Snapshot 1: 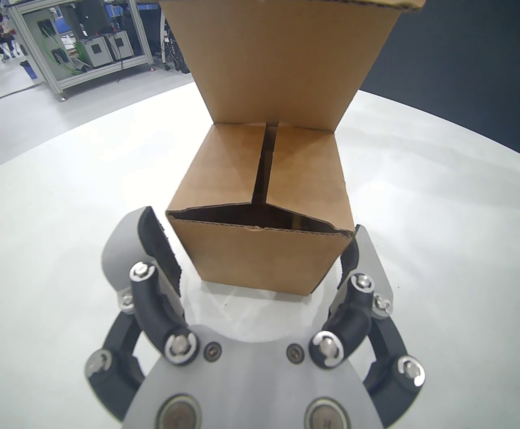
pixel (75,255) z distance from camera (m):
0.163
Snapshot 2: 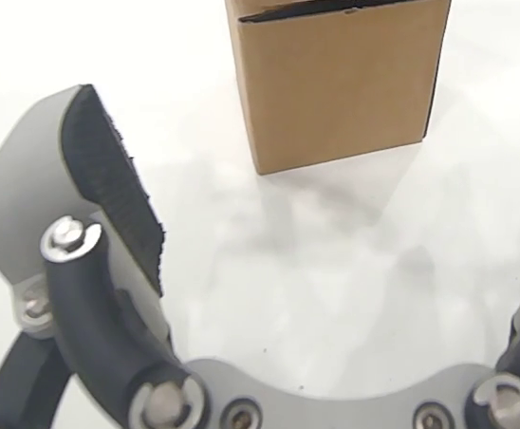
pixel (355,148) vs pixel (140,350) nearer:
pixel (140,350)
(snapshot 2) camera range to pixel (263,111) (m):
0.185
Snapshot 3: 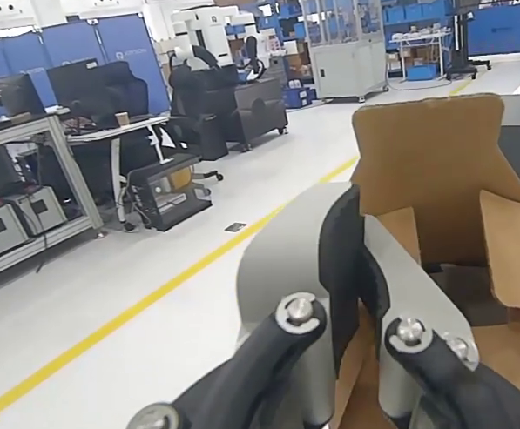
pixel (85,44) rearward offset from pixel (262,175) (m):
2.469
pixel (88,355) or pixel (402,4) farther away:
pixel (402,4)
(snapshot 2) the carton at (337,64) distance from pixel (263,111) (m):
0.036
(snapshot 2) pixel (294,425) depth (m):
0.063
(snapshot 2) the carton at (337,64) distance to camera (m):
0.170
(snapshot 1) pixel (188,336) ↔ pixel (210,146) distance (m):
0.094
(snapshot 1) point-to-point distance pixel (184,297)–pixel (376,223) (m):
0.179
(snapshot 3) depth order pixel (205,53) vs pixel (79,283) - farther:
pixel (205,53)
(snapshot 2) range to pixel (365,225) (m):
0.190
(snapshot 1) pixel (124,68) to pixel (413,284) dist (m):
3.447
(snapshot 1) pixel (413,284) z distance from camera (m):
0.144
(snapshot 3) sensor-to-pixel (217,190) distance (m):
3.869
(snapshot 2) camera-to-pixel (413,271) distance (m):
0.176
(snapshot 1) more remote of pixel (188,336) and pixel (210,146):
pixel (210,146)
